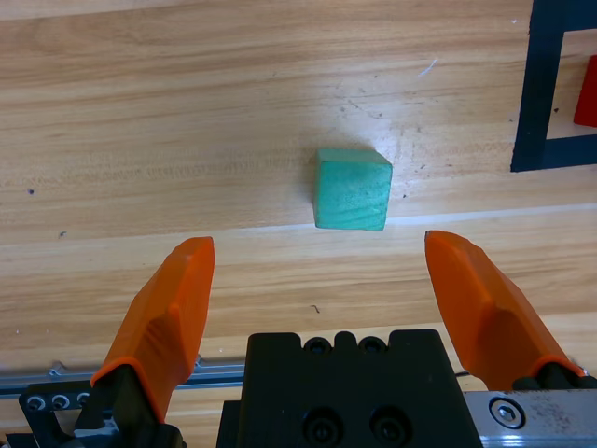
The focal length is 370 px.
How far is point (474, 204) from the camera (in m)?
0.254
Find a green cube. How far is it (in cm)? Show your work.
Location: (352, 189)
Edge pixels: (350, 229), (355, 149)
Size in pixels = √((355 - 350)² + (229 - 149)²) = 80 px
Physical size ≈ 4.9 cm
Distance from the camera = focal length × physical size / size in pixels = 370 × 4.9 / 80 = 22.7 cm
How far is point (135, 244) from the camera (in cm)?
26.5
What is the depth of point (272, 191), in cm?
25.0
